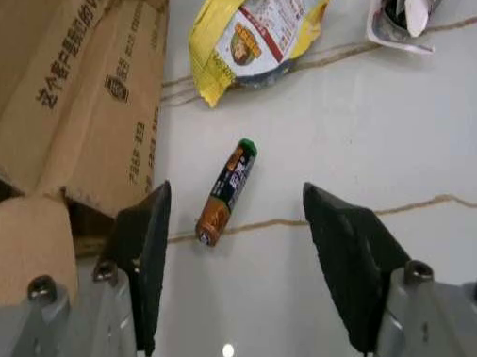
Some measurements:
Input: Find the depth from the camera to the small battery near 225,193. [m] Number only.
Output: 0.130
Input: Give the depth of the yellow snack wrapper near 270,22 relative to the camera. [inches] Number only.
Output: 6.5
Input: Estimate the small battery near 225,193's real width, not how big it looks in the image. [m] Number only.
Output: 0.011
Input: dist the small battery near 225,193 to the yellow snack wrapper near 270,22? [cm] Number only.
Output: 8.4
